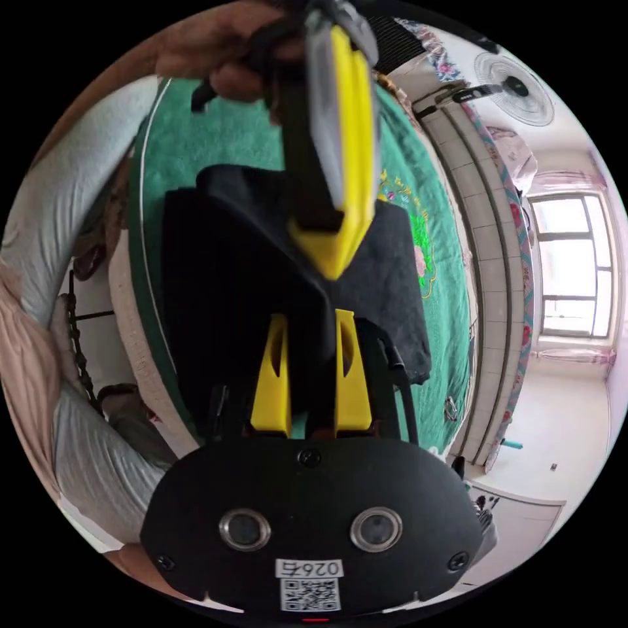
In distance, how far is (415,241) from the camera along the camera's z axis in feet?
1.228

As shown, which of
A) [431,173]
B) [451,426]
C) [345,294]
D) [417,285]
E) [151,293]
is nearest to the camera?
[151,293]

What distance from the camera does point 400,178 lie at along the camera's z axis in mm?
365

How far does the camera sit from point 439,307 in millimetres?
431

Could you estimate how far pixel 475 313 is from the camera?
70.3cm

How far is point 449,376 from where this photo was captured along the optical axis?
1.739ft

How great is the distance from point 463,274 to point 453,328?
0.693 ft

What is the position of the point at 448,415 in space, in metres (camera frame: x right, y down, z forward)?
(0.527, 0.389, 0.566)

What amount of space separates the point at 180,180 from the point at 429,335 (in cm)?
53.8

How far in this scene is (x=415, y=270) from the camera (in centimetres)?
32.7

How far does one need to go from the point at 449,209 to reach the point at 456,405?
75.4 centimetres

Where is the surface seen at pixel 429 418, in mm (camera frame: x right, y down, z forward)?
(349, 309, 460)

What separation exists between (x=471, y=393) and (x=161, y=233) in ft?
4.244

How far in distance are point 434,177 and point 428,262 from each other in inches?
14.54

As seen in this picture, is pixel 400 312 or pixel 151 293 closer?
pixel 151 293

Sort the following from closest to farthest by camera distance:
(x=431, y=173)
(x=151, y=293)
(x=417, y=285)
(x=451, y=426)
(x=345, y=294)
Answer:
(x=151, y=293) → (x=345, y=294) → (x=417, y=285) → (x=431, y=173) → (x=451, y=426)

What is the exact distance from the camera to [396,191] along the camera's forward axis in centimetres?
34.9

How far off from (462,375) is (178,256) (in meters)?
0.870

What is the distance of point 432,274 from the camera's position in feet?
1.352

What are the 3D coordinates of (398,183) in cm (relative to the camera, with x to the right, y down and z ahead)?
(20.1, -33.1, 35.7)

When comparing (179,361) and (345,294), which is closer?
(179,361)

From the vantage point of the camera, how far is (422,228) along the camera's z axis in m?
0.400

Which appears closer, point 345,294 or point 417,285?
point 345,294
